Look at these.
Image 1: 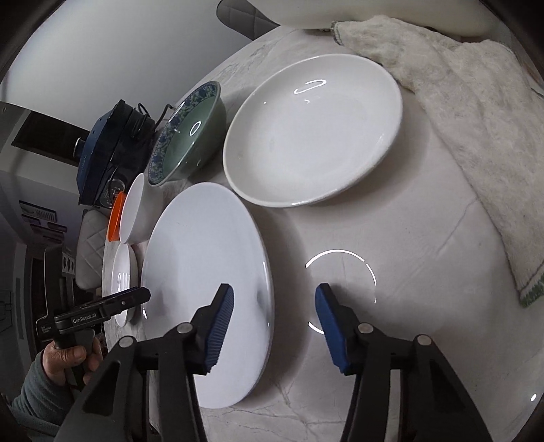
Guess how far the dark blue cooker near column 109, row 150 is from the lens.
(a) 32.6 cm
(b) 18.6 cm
(a) 32.6 cm
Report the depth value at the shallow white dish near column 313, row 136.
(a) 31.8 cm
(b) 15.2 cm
(b) 15.2 cm
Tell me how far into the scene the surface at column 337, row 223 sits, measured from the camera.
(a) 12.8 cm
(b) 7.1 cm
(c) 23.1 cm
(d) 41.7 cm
(a) 12.8 cm
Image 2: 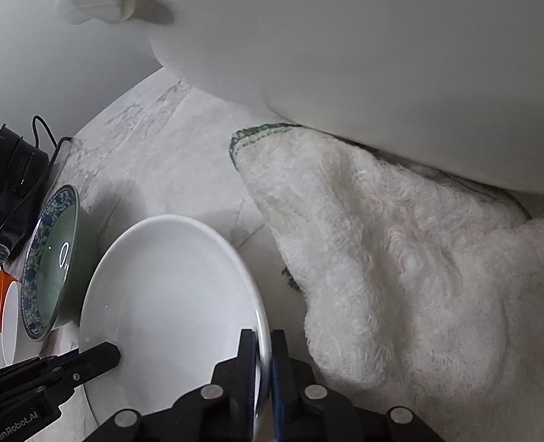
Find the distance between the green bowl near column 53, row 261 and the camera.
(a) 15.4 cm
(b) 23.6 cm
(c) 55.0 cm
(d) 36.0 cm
(b) 23.6 cm
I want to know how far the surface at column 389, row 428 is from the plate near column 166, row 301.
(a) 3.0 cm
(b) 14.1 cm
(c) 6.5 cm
(b) 14.1 cm
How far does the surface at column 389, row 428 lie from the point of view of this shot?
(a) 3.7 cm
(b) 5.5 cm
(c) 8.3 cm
(b) 5.5 cm
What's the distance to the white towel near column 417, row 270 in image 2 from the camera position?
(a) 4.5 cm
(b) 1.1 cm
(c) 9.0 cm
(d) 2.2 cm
(c) 9.0 cm
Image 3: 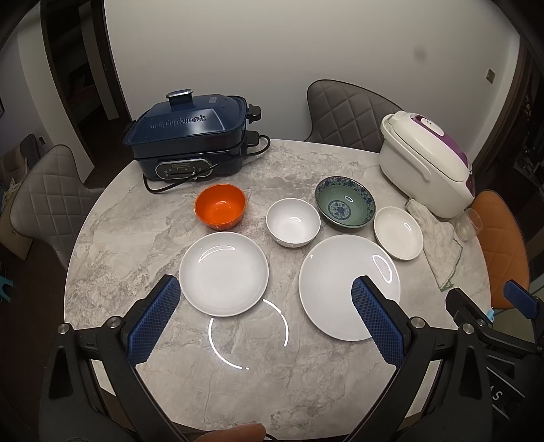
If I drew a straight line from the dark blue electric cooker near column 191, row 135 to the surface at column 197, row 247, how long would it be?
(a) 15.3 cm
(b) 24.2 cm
(b) 24.2 cm
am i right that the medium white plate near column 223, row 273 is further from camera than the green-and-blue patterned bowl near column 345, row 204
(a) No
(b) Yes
(a) No
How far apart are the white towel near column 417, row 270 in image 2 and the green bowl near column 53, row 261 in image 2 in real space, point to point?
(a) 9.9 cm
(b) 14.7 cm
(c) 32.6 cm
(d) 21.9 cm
(c) 32.6 cm
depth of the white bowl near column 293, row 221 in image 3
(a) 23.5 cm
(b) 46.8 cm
(b) 46.8 cm
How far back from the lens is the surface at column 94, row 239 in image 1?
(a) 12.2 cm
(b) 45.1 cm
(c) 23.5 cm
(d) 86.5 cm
(d) 86.5 cm
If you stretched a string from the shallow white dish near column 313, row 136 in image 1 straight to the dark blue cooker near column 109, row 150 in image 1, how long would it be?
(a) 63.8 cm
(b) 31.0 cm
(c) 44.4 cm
(c) 44.4 cm
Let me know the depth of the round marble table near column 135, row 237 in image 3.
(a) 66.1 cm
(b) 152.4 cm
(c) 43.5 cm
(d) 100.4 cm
(c) 43.5 cm
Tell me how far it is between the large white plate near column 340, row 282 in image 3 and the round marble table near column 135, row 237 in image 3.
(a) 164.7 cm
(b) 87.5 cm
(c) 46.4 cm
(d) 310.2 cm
(c) 46.4 cm
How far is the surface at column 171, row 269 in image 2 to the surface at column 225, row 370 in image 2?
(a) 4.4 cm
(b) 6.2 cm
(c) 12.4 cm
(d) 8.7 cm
(d) 8.7 cm
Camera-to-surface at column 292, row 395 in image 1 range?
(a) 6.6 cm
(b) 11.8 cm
(b) 11.8 cm
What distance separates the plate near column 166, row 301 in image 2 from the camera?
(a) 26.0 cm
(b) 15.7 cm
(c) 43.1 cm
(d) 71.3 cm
(b) 15.7 cm
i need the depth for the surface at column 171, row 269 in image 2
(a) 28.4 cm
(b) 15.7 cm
(b) 15.7 cm
